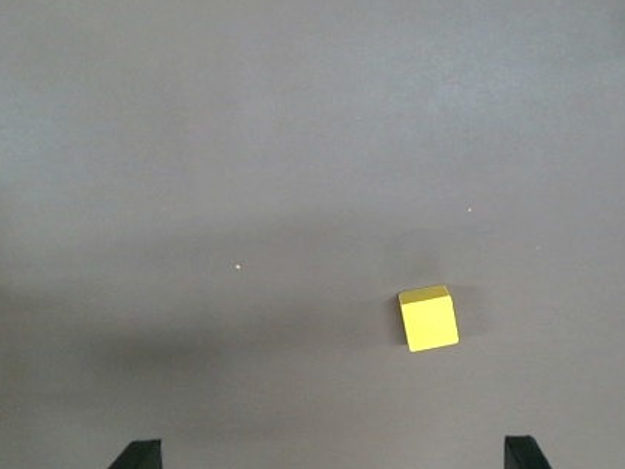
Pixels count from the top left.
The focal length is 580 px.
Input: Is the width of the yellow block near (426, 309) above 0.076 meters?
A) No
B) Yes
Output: A) No
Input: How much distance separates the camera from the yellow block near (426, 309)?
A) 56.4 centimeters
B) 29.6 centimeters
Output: A) 56.4 centimeters
